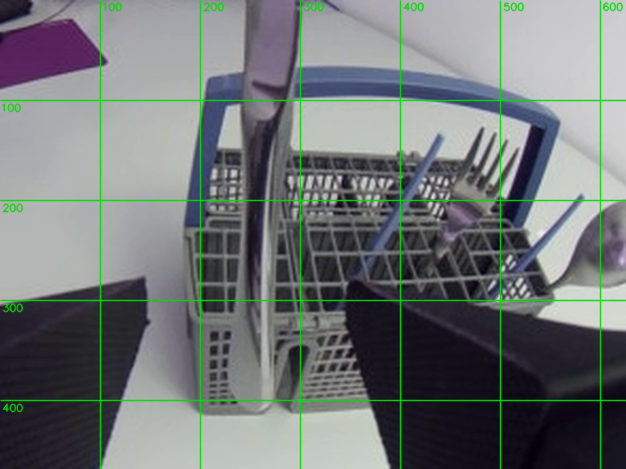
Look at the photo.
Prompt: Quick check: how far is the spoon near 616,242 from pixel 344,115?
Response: approximately 465 millimetres

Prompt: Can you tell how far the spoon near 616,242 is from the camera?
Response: approximately 231 millimetres

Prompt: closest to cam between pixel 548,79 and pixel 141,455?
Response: pixel 141,455

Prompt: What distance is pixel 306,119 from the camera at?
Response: approximately 621 millimetres

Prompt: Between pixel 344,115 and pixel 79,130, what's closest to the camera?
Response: pixel 79,130

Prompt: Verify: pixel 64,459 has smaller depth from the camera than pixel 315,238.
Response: yes

